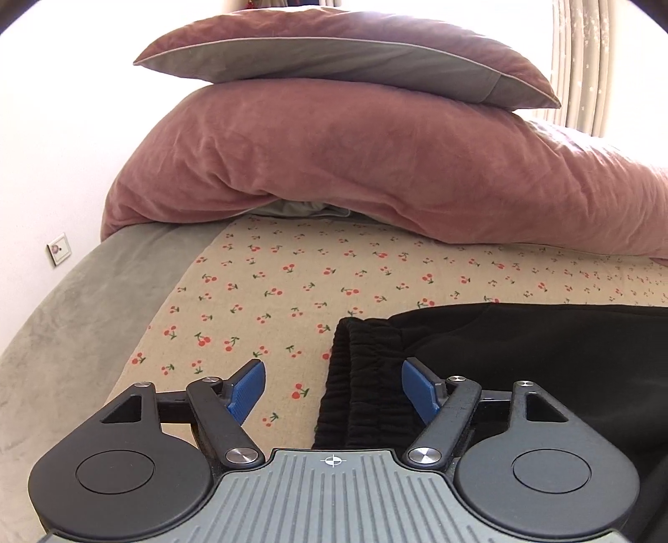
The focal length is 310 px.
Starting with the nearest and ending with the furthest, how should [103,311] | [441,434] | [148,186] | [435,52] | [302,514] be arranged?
1. [302,514]
2. [441,434]
3. [103,311]
4. [435,52]
5. [148,186]

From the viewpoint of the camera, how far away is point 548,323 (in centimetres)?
25.5

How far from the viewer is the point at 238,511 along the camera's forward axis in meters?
0.043

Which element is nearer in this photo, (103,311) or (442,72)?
(103,311)

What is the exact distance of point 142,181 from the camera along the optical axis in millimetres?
386

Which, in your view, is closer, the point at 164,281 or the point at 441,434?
the point at 441,434

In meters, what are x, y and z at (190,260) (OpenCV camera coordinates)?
(-0.176, -0.034, 0.351)

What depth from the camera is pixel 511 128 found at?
0.329 m

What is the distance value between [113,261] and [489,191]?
48.5 centimetres

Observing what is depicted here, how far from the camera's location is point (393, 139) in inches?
12.59

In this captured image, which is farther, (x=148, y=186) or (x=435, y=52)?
(x=148, y=186)

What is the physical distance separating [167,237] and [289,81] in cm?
28.7

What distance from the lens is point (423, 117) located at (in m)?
0.319

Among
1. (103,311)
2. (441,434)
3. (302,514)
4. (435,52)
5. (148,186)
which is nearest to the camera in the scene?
(302,514)

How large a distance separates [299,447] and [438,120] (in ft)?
1.192

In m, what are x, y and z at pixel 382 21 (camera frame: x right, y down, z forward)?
(0.063, -0.355, 0.299)

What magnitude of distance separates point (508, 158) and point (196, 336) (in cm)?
39.3

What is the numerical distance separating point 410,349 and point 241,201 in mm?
290

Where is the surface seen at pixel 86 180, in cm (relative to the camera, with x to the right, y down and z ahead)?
(-89.2, -39.0, 80.5)

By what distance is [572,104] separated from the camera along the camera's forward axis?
1415 mm

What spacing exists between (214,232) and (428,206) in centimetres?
28.5

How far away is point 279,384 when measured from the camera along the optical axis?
235mm

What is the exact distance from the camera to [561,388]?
196mm
